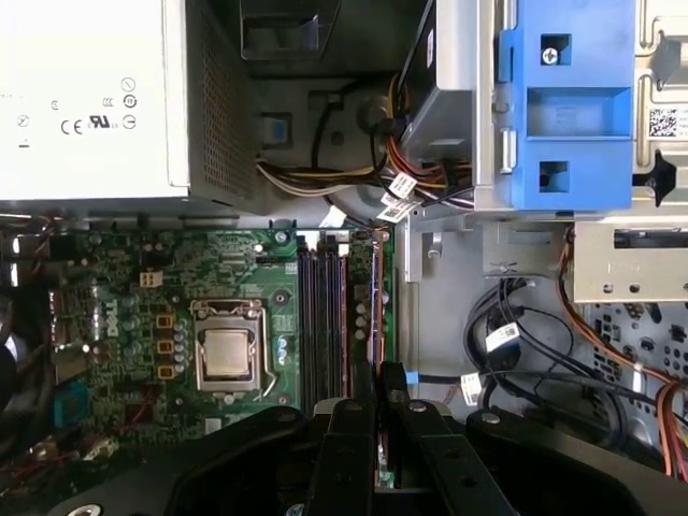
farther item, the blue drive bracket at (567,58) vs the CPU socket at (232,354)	the CPU socket
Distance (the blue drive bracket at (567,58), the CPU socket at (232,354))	25.9 centimeters
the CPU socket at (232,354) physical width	5.0 centimeters
